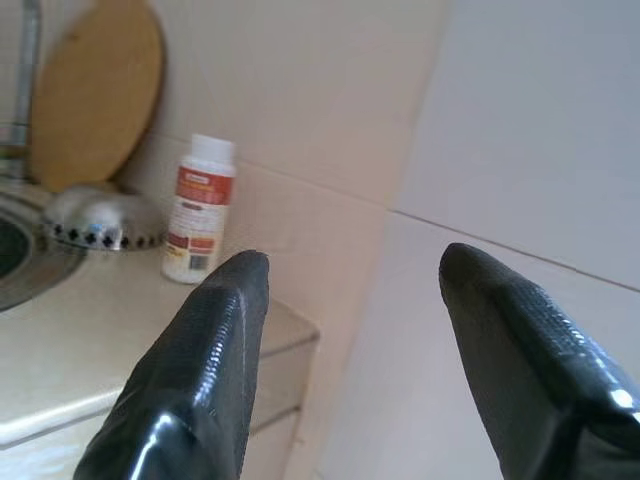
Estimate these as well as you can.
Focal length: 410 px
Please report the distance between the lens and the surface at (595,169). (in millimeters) ~252 mm
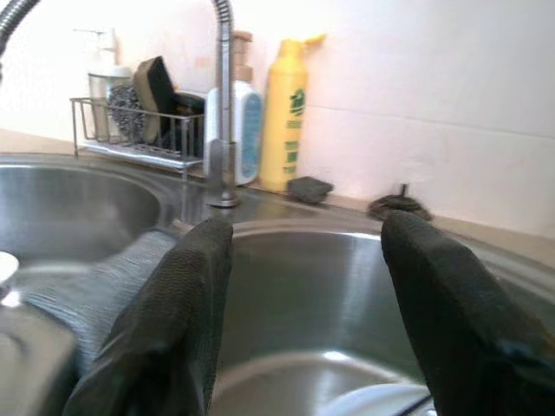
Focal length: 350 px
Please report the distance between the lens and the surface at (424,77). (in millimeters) ~405 mm
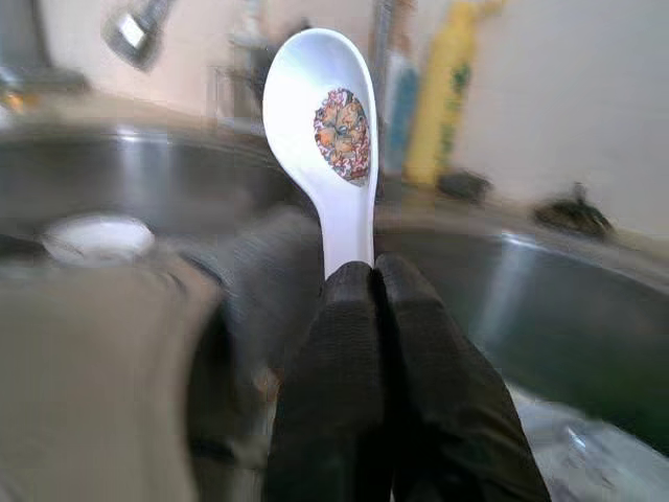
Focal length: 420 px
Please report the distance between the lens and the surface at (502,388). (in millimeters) ~65 mm
